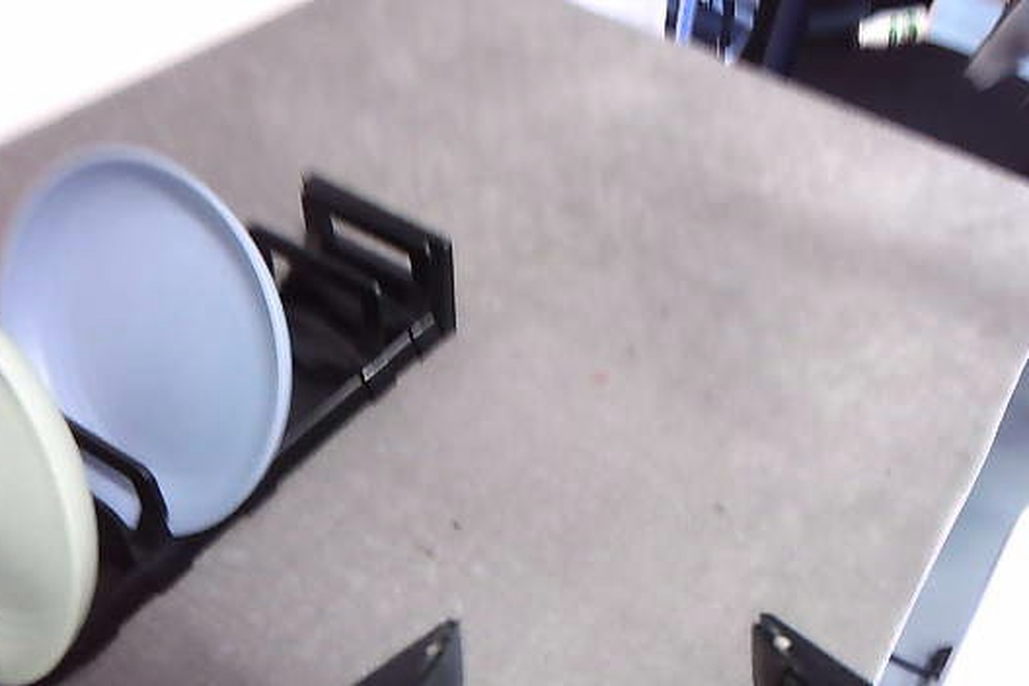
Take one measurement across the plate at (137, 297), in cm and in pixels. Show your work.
Real span ≈ 19.3 cm
Edges: (37, 190), (274, 452)
Span in the image = √((274 - 37)² + (452 - 190)²) = 353 px
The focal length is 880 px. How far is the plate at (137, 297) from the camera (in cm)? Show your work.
Depth = focal length · real span / span in the image = 880 · 19.3 / 353 = 48.1 cm
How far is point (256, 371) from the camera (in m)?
0.474
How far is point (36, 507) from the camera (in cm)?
40.4
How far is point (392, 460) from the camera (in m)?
0.559
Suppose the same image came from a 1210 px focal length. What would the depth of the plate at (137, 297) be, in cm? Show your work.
Depth = focal length · real span / span in the image = 1210 · 19.3 / 353 = 66.2 cm
